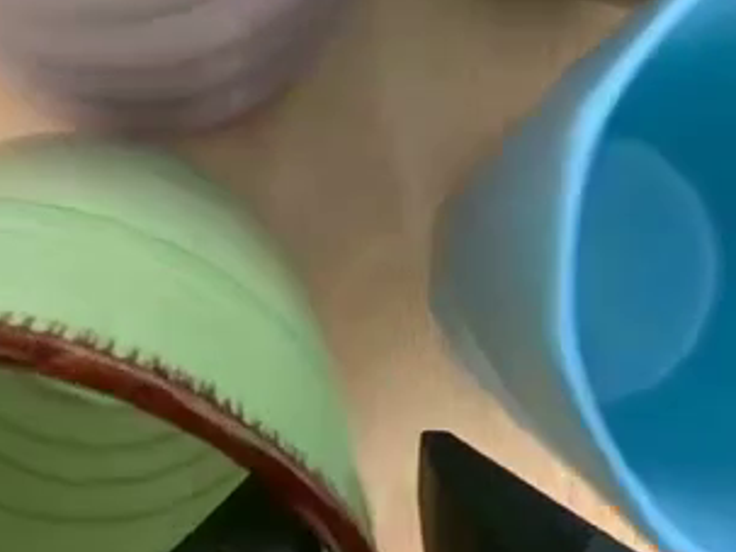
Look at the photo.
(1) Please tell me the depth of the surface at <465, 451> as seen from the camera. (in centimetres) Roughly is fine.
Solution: Roughly 10 centimetres.
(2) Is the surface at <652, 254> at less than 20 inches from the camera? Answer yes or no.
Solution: Yes.
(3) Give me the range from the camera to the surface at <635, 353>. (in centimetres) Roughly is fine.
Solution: Roughly 19 centimetres.
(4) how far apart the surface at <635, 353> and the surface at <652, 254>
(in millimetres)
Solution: Roughly 24 millimetres.
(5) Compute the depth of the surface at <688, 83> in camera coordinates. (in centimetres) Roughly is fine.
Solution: Roughly 16 centimetres.
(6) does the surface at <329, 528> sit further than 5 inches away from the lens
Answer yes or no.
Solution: No.
